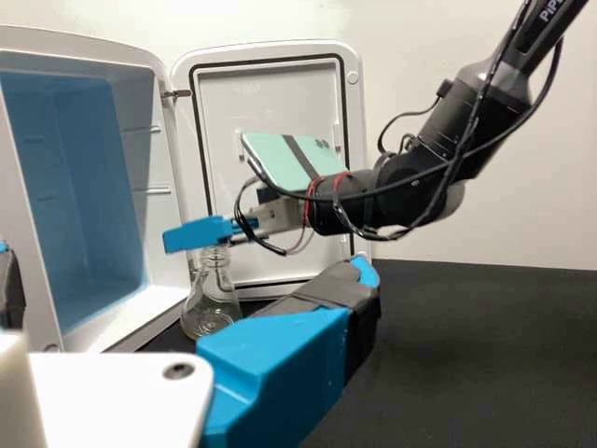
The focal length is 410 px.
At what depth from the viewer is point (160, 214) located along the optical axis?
0.60 meters

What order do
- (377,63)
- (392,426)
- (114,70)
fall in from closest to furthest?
(392,426), (114,70), (377,63)

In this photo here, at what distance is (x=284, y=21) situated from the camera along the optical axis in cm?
73.4

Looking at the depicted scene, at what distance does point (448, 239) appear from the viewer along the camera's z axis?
2.418 feet

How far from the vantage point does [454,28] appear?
0.66m

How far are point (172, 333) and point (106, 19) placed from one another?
2.095ft

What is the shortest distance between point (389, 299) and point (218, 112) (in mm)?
362

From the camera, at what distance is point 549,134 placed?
0.65m

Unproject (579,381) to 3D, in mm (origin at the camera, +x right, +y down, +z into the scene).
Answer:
(274, 150, 409)

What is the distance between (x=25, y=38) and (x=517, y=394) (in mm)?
568

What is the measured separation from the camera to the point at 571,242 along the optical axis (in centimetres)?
67.8

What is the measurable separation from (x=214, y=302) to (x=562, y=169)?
0.56 m

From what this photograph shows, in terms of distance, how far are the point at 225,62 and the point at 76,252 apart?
365 millimetres

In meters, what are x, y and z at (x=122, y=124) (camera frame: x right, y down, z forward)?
(-0.240, -0.141, 0.582)

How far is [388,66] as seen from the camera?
70.4 cm

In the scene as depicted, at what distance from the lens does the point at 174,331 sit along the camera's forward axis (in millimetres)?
573

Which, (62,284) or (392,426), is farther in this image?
(62,284)

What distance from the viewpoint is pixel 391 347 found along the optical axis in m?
0.49

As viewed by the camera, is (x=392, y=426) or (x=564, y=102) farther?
(x=564, y=102)

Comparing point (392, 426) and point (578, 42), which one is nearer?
point (392, 426)

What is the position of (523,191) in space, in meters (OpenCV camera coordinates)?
(0.368, -0.056, 0.682)

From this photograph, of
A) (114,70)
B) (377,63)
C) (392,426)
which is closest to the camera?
(392,426)

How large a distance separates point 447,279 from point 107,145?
0.55 meters
